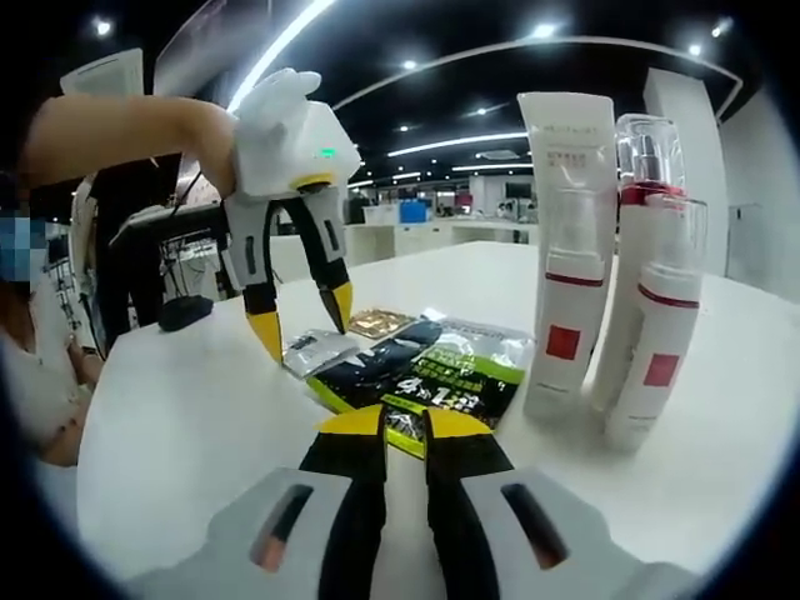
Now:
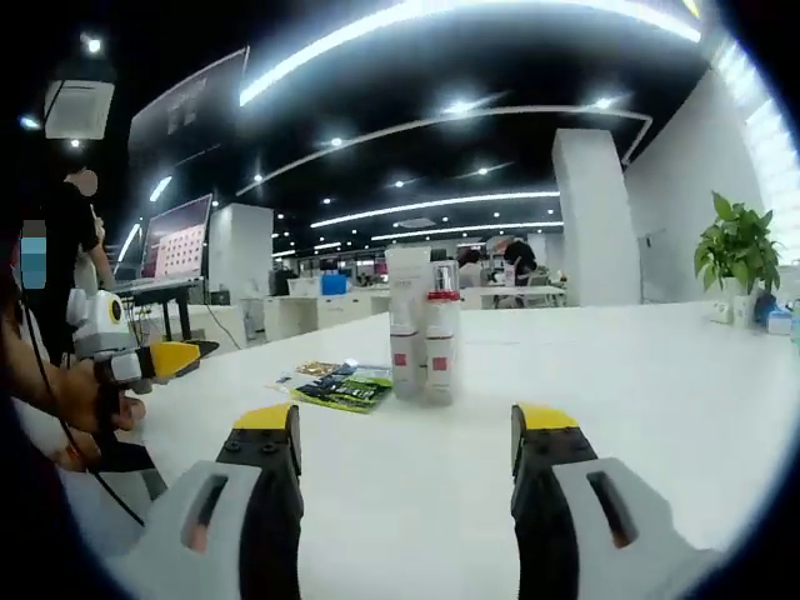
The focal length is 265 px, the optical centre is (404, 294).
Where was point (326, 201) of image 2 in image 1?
[403, 129]
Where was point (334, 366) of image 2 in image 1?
[403, 320]
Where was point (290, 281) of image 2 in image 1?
[366, 209]
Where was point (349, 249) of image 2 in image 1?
[429, 179]
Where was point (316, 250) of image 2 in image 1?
[395, 180]
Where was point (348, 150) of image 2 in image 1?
[424, 74]
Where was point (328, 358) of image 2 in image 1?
[397, 305]
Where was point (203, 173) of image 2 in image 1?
hidden
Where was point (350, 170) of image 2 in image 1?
[428, 95]
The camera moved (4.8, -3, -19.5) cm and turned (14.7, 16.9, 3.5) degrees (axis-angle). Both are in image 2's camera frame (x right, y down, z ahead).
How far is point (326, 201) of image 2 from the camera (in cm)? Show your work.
Match in image 1: (403, 129)
Lens distortion: too large to triangulate
Depth ≈ 496.7 cm
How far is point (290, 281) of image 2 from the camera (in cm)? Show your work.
Match in image 1: (366, 209)
Lens distortion: too large to triangulate
Depth ≈ 340.9 cm
